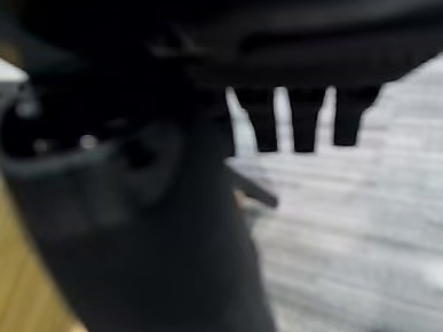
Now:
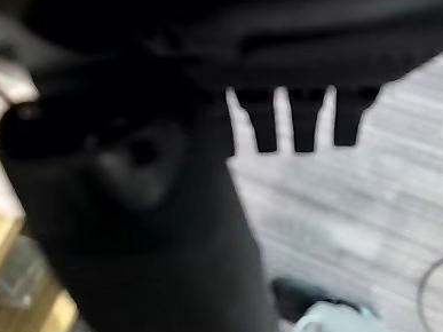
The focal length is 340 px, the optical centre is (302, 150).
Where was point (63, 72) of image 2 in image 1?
on the gripper
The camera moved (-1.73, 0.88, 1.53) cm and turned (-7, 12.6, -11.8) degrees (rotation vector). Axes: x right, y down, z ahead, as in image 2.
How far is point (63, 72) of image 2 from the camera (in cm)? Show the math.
In image 1: it moves with the camera, so can't triangulate
Depth by eye ≈ 6.6 cm
